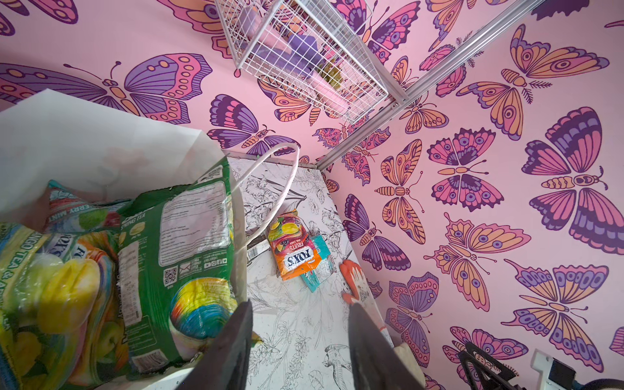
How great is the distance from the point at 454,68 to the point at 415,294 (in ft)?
2.29

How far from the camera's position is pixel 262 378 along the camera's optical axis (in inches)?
16.30

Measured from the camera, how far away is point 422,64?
26.14 inches

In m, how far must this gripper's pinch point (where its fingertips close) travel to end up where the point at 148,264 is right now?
0.15

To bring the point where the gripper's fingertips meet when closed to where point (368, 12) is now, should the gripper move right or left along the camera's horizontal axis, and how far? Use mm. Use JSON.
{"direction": "right", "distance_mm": 146}

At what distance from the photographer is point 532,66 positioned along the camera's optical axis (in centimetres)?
57.9

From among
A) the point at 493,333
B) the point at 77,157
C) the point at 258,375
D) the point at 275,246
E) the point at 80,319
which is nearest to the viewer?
the point at 80,319

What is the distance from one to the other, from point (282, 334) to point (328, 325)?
6.15 inches

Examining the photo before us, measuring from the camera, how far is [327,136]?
0.83 meters

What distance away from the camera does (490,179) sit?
0.63m

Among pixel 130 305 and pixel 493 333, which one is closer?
pixel 130 305

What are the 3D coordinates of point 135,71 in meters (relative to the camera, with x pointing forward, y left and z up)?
(0.375, 0.281, 0.190)

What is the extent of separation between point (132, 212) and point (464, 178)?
2.665 ft

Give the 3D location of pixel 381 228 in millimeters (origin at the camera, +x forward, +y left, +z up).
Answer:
(835, -312, -137)

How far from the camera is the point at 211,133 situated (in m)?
0.57

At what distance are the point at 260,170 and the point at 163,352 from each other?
550 mm

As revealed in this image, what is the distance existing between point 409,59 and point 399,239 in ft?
1.78

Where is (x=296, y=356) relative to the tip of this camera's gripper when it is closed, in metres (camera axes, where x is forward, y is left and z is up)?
(0.386, 0.006, -0.289)

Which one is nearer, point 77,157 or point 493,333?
point 77,157

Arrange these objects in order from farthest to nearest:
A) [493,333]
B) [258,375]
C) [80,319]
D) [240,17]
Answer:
[493,333]
[258,375]
[240,17]
[80,319]

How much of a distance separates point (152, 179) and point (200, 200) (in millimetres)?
109

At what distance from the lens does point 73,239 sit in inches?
6.95

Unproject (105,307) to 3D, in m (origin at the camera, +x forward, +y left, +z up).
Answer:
(0.177, 0.156, -0.089)

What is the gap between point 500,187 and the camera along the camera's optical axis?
618 millimetres

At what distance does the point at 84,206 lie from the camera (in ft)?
0.75

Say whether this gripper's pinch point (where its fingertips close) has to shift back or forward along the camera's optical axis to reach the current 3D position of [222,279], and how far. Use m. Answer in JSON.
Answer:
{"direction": "forward", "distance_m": 0.074}
